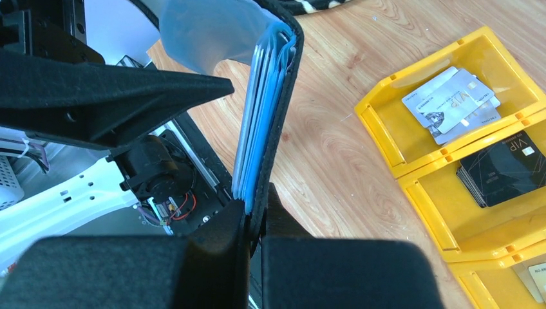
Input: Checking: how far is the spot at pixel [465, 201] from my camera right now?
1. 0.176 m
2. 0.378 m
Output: 2.
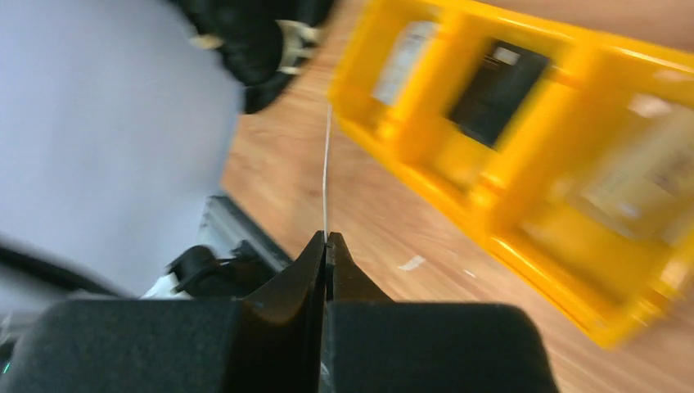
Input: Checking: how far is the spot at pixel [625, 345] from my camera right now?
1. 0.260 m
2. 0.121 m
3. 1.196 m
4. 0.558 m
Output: 1.
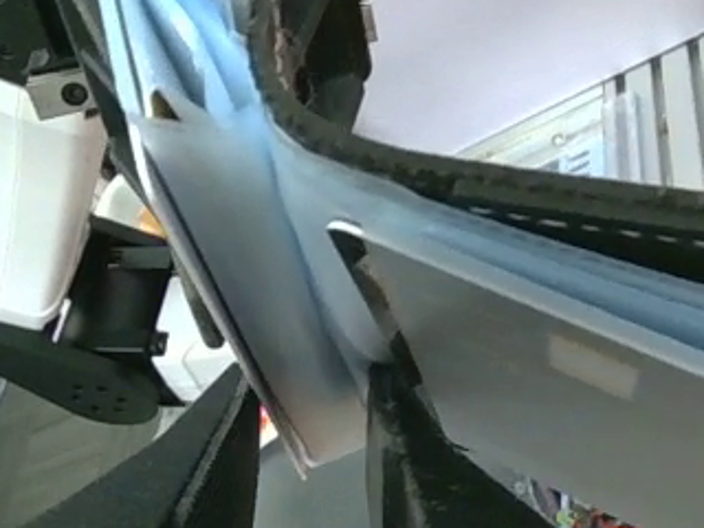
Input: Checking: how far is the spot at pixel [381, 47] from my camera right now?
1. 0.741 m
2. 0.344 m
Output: 1.
